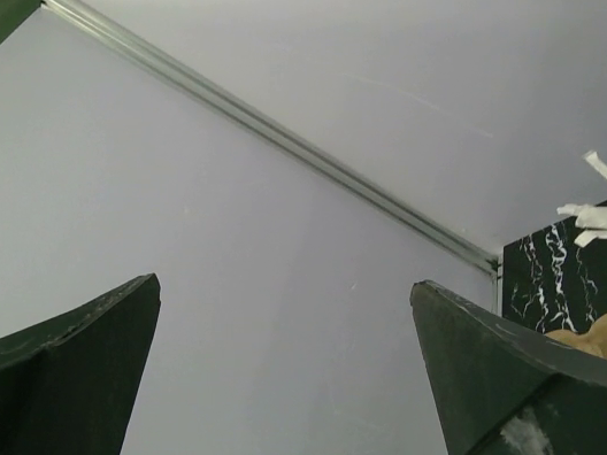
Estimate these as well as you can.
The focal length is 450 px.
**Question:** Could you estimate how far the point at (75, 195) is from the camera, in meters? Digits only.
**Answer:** 0.612

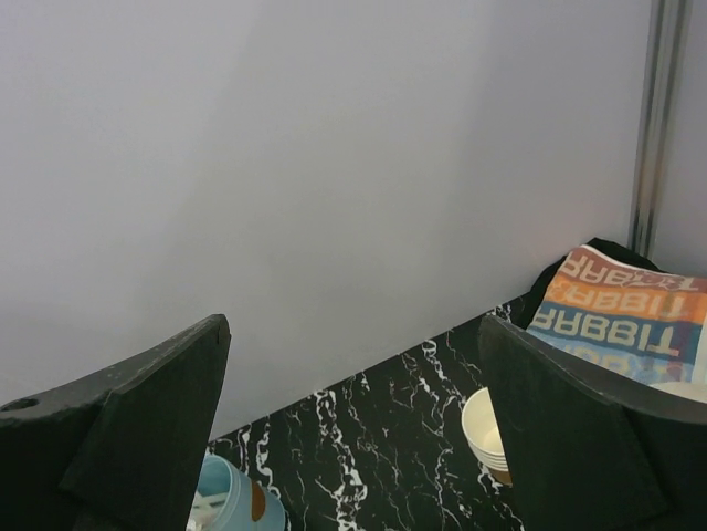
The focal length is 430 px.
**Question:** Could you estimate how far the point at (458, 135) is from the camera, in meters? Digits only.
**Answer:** 0.565

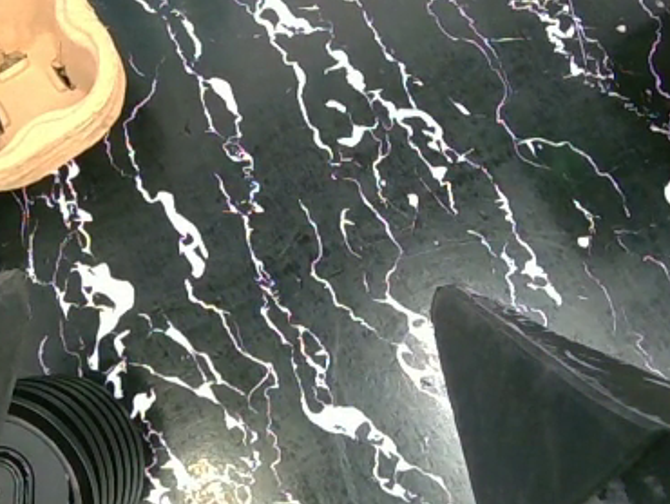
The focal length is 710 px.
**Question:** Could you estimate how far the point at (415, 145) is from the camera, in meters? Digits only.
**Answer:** 0.397

